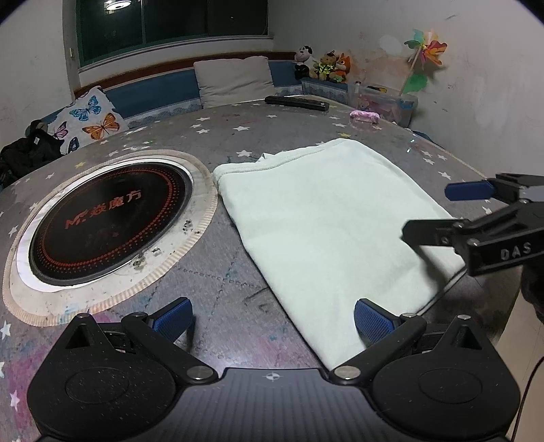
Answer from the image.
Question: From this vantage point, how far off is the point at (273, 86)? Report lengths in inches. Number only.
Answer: 70.0

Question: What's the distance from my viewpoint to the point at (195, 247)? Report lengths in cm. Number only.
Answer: 20.9

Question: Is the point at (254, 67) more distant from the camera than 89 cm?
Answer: yes

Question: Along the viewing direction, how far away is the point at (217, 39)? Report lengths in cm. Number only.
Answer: 199.6

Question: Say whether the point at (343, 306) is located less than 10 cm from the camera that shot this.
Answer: no

